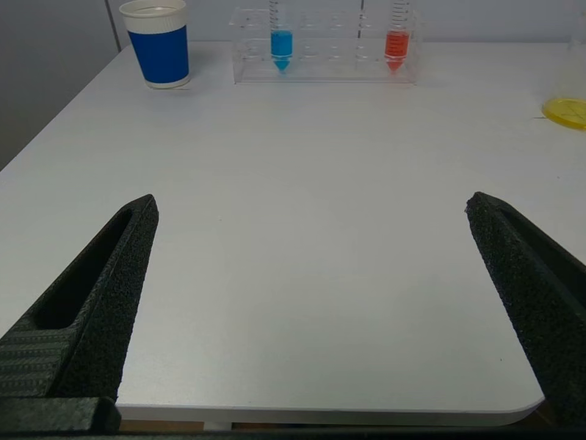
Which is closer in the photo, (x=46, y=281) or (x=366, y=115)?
(x=46, y=281)

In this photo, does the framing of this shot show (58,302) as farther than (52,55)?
No

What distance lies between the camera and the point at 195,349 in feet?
0.760

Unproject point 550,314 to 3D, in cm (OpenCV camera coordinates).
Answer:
(5.5, 2.0, 8.5)

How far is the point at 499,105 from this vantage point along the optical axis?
1.546 feet

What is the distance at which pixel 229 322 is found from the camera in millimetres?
245

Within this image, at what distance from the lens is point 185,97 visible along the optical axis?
19.27 inches

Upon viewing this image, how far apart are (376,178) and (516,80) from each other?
31.7cm

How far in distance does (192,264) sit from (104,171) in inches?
6.26

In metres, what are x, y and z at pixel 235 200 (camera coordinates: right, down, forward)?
(-0.049, -0.016, 0.335)

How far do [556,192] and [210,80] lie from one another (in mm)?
422

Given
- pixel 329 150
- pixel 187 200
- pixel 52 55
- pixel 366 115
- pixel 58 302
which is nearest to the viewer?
pixel 58 302

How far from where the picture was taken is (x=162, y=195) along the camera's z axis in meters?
0.341

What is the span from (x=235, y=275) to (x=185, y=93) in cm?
31.3

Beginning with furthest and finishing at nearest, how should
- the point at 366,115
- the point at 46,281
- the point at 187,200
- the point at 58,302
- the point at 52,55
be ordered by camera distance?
the point at 52,55 > the point at 366,115 > the point at 187,200 > the point at 46,281 > the point at 58,302

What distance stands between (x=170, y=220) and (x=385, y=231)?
6.75 inches

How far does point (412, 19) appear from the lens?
1.821ft

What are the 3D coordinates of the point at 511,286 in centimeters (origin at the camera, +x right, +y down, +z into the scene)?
(5.5, 1.7, 10.0)

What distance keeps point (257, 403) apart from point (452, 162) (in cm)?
28.5

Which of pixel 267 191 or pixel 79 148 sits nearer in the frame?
pixel 267 191

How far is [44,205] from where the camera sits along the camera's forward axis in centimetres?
33.2

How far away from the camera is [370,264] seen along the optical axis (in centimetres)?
28.1

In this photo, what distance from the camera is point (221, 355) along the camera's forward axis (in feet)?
0.751
